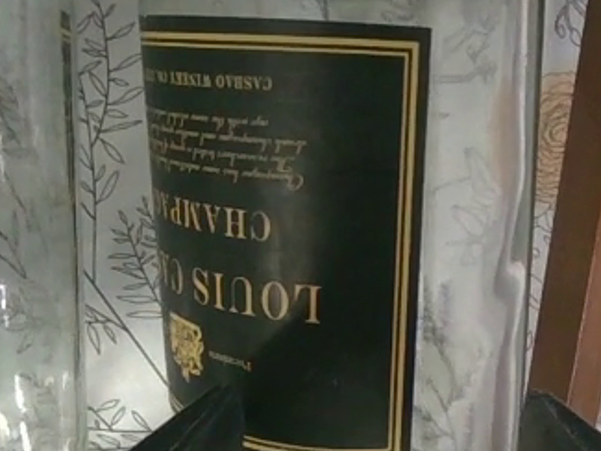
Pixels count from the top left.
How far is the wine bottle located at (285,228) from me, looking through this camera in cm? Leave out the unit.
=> 14.9
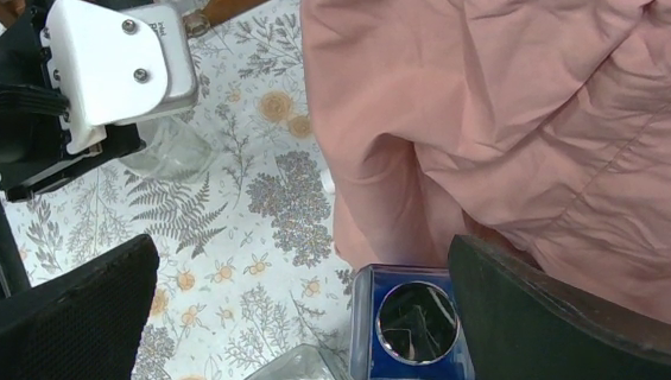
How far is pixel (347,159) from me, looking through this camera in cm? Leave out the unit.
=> 30.8
